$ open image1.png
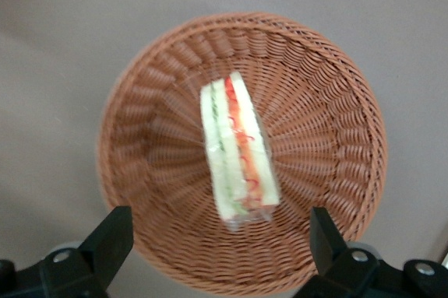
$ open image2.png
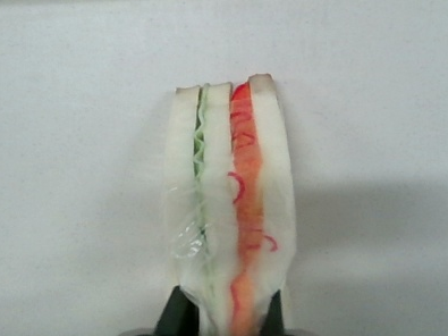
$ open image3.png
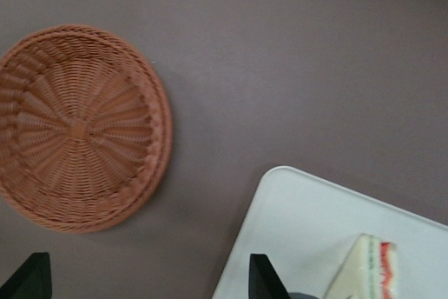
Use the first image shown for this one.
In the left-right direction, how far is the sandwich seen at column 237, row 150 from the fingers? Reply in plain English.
The lateral shift required before the jaws line up with the sandwich seen at column 237, row 150 is 6 mm to the right.
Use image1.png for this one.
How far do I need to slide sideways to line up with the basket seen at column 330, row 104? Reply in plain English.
The left/right gap between the gripper fingers and the basket seen at column 330, row 104 measures 108 mm to the right.
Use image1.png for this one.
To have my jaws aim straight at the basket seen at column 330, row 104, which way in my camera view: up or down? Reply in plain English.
The gripper, to aim squarely at the basket seen at column 330, row 104, must move in the image up.
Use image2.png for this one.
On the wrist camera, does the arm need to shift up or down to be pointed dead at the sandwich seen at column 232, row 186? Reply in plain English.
From the wrist cam's viewpoint, getting the tool on the sandwich seen at column 232, row 186 means going up.
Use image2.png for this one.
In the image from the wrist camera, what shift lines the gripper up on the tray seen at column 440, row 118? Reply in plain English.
Before approaching the tray seen at column 440, row 118, the arm must first move 100 mm to the right and 68 mm up.
